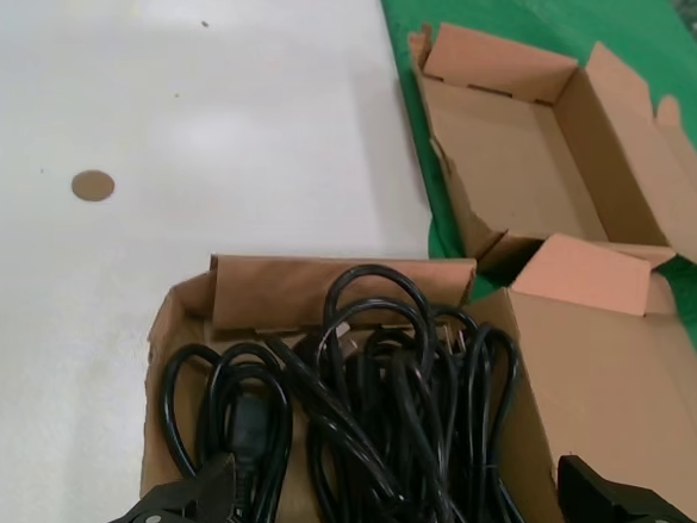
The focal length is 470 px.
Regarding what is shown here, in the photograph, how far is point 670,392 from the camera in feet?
1.21

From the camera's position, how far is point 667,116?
60.6cm

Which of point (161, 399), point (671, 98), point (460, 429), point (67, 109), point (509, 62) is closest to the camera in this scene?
point (161, 399)

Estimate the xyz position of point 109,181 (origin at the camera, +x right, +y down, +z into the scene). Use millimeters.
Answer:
(-166, -55, 328)

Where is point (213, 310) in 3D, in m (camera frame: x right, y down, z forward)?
(-0.079, 0.029, 0.275)

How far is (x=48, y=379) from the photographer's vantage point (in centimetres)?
25.6

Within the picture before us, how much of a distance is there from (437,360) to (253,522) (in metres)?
0.14

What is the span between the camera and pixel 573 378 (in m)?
0.33

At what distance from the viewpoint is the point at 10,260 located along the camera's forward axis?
28.1cm

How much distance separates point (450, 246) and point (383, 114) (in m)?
0.15

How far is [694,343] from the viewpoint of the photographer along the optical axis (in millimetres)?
413

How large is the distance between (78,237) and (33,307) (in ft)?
0.17

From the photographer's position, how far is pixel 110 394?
26.2 cm

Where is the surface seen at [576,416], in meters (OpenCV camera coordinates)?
(0.153, 0.104, 0.305)

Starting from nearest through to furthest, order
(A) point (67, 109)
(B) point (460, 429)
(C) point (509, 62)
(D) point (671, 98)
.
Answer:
1. (B) point (460, 429)
2. (A) point (67, 109)
3. (C) point (509, 62)
4. (D) point (671, 98)

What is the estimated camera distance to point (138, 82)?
38.1 centimetres

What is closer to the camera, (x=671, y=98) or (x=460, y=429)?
(x=460, y=429)

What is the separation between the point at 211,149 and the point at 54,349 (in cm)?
18.2

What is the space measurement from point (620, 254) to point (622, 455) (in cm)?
15.6

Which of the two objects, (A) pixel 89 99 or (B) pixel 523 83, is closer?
(A) pixel 89 99

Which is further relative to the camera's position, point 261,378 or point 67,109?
point 67,109

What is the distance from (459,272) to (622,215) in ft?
0.76

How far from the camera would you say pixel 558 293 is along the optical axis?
0.36 metres
